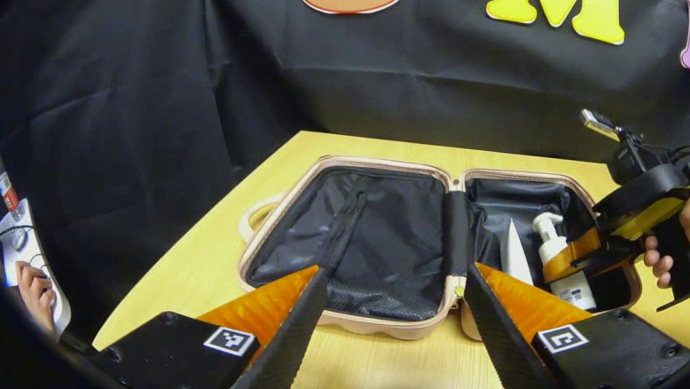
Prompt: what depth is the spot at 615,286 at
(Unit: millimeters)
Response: Around 196 millimeters.

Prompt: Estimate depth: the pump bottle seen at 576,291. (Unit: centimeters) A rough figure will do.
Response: Around 21 centimeters.

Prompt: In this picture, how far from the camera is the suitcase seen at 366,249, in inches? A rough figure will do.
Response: Around 12 inches.

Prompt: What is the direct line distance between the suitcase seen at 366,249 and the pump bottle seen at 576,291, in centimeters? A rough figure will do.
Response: Around 24 centimeters.

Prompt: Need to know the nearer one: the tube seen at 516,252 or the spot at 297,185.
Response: The tube seen at 516,252.

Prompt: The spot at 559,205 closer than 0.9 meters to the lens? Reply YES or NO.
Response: YES.

